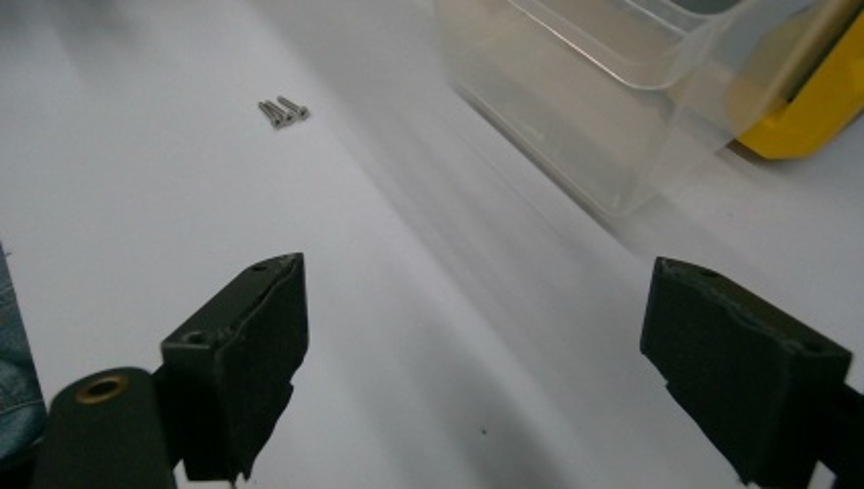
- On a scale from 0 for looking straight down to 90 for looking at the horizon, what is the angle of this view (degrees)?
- 31 degrees
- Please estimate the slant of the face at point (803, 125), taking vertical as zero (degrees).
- 8 degrees
